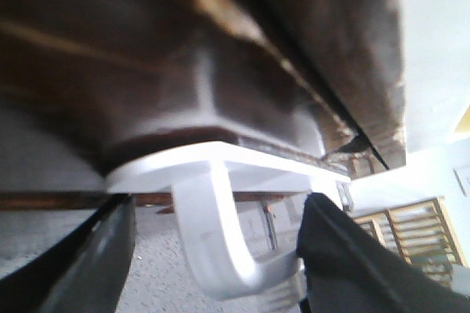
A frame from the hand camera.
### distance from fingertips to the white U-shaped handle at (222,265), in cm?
Approx. 2.4cm.

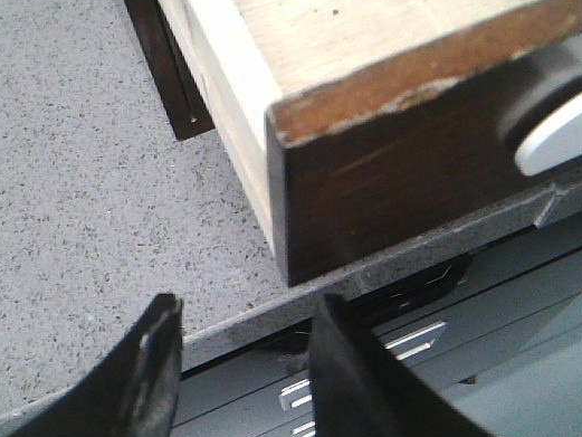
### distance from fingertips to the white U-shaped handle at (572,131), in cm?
Approx. 7.8cm.

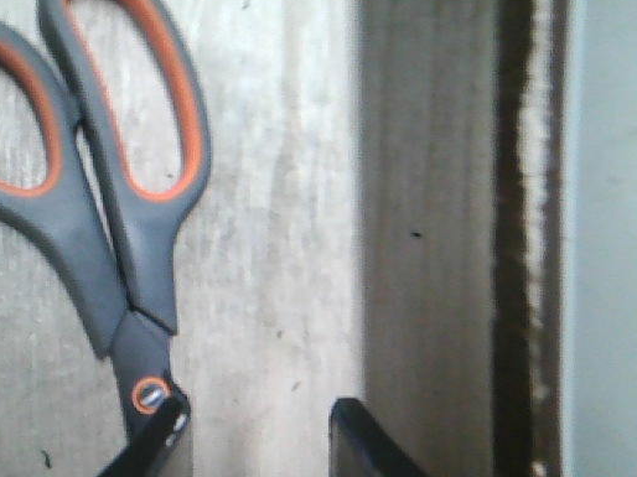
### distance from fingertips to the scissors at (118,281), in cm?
Approx. 6.9cm.

